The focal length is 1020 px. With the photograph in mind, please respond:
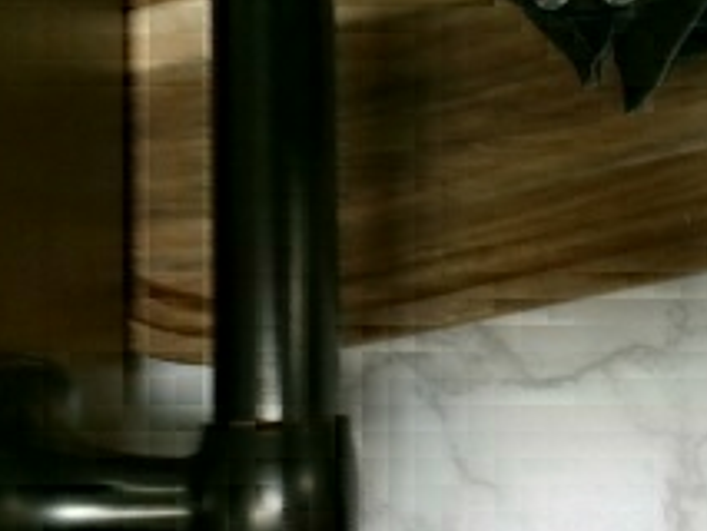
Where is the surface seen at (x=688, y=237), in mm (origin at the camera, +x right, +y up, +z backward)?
(76, 6, -228)

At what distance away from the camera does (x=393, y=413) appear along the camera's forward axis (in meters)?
0.249

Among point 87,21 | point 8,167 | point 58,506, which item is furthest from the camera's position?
point 87,21

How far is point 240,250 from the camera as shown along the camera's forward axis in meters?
0.171

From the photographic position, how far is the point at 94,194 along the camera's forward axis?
229mm

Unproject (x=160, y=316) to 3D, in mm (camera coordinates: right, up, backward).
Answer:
(-46, -12, -247)

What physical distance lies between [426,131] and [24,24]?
0.090 metres

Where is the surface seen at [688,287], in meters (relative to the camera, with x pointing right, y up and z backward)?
(0.079, -0.005, -0.237)

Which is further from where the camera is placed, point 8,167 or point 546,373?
point 546,373

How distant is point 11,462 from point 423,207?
0.368 feet

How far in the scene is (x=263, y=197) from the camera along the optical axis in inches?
6.73

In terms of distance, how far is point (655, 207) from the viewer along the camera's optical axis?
229mm

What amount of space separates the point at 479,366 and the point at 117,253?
89 mm

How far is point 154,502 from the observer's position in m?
0.167

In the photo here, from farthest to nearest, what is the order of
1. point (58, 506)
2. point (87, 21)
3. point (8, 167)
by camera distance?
point (87, 21)
point (8, 167)
point (58, 506)

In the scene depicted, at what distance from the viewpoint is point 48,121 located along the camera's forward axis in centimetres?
21.0

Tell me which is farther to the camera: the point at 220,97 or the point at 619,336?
the point at 619,336

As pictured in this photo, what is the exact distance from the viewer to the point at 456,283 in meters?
0.238

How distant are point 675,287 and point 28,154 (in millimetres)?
145

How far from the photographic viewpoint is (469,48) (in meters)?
0.239

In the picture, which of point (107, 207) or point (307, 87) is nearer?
point (307, 87)

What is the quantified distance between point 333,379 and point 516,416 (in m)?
0.085

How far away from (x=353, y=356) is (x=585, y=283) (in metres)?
0.059
